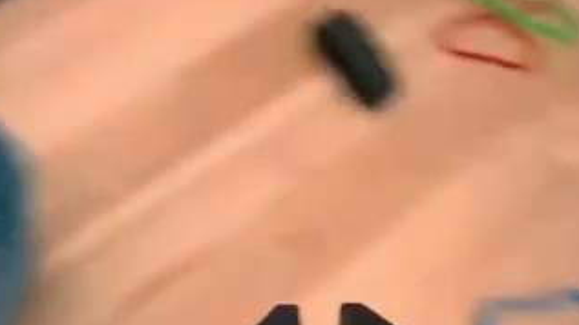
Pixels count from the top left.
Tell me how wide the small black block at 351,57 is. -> 2.7 cm
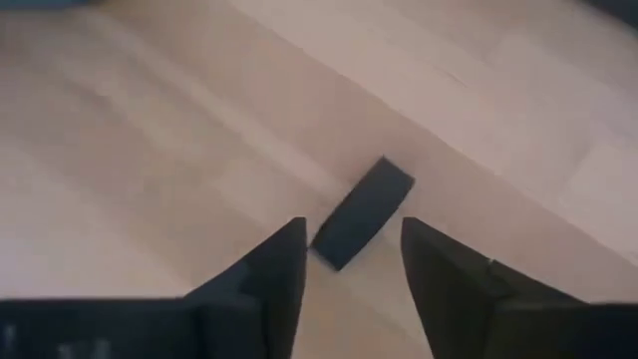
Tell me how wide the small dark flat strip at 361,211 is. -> 2.2 cm
